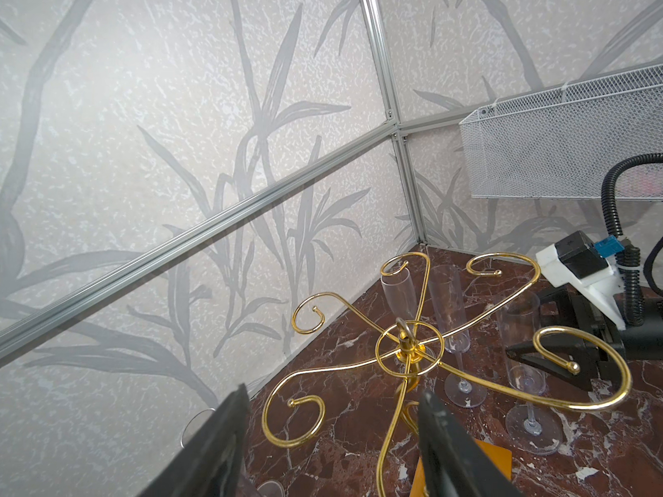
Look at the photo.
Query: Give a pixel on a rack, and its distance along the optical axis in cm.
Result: (407, 344), 23.3 cm
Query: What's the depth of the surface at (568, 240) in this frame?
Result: 28.2 cm.
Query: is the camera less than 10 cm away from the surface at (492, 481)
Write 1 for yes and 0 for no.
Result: 1
